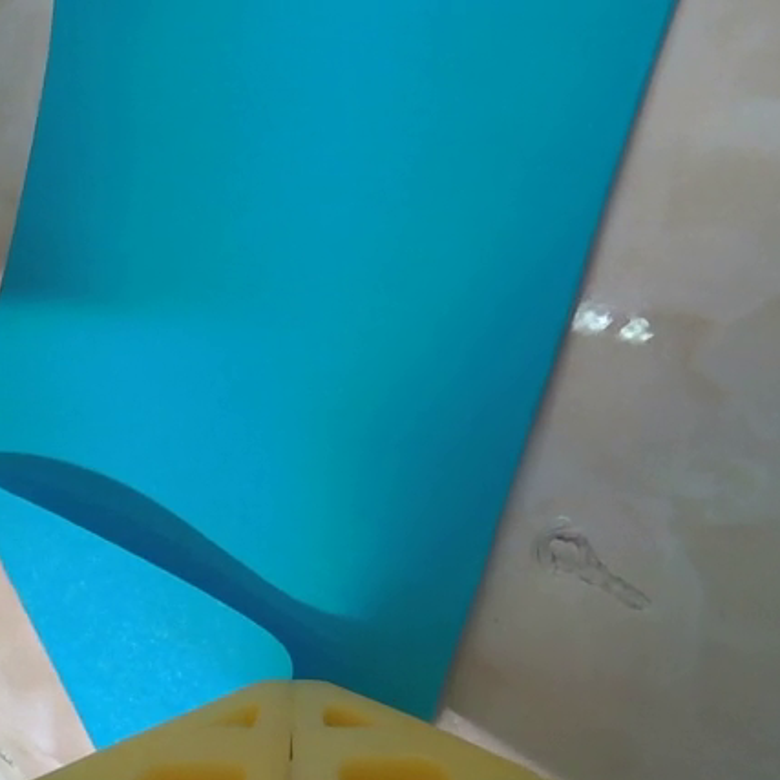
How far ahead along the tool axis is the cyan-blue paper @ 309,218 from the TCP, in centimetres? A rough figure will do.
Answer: 3
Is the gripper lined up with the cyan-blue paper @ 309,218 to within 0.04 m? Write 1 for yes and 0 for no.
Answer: 0
